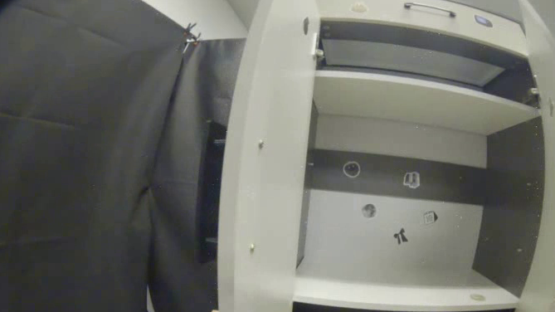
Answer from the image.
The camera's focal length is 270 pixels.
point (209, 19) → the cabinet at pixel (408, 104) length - 188.2 centimetres
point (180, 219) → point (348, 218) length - 66.5 centimetres
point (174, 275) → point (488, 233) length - 112.6 centimetres
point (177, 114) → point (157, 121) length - 10.0 centimetres
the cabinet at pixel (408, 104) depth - 56.0 centimetres
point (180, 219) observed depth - 98.8 centimetres
